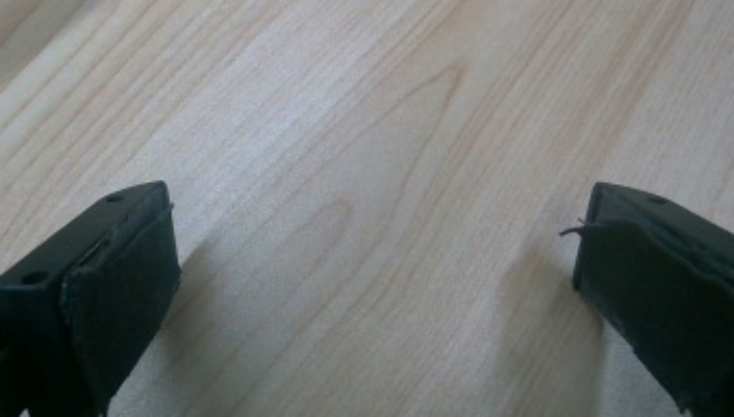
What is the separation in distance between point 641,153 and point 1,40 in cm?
16.7

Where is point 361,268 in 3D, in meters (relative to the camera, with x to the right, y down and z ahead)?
(-0.001, 0.013, 0.100)

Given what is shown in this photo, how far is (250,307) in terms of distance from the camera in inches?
3.76

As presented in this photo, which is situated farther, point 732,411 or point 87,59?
point 87,59

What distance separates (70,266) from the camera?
0.061 m

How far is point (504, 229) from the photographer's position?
106mm

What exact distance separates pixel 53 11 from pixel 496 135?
12.5 cm

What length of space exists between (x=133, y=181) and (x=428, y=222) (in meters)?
0.068

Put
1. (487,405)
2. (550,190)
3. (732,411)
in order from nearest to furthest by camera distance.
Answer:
(732,411) → (487,405) → (550,190)

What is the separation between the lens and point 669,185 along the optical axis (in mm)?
113

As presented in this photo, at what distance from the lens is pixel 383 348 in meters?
0.094

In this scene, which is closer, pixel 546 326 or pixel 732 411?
pixel 732 411

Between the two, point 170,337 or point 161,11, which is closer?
point 170,337

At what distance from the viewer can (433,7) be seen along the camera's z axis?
13.3 cm

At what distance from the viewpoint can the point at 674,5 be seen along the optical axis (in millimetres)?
138

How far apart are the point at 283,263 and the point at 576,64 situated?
0.303 ft

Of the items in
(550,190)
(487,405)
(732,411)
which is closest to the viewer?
(732,411)

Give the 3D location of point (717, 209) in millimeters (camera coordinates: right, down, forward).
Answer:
(79, 0, 111)

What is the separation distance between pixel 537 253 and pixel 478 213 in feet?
0.049

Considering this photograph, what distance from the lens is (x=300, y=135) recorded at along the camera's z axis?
0.113 meters

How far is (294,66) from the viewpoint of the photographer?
122 mm

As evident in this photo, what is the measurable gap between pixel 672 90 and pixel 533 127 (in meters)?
0.040

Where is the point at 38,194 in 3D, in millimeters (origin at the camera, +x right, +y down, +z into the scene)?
(-75, -3, 103)
